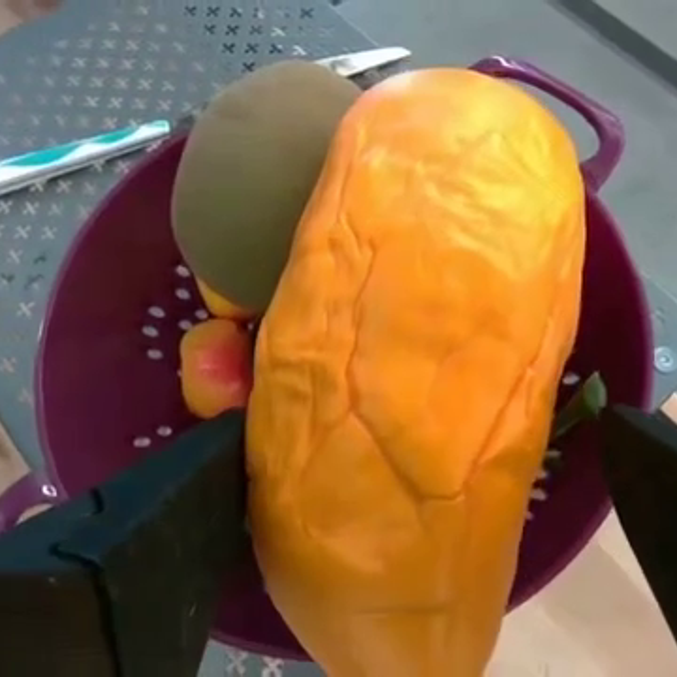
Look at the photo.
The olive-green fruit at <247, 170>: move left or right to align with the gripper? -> Right.
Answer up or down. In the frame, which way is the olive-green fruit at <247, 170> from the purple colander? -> Up.
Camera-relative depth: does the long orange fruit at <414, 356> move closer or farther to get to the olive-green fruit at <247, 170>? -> Farther.
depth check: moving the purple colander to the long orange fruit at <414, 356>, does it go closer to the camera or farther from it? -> Closer.
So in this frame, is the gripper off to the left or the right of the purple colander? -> Right.
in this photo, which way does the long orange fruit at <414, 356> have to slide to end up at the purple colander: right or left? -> Left.
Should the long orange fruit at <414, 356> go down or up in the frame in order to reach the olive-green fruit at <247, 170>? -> Up.
